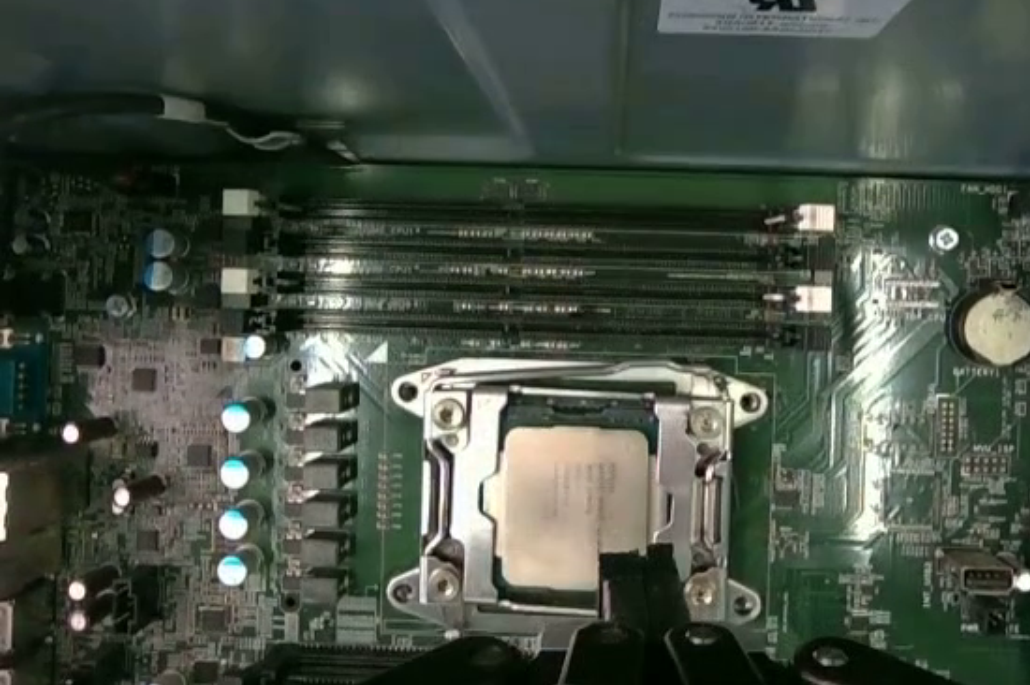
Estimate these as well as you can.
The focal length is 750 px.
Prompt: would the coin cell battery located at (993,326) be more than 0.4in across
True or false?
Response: true

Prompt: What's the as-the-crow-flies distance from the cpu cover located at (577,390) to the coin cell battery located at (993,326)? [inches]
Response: 4.4in

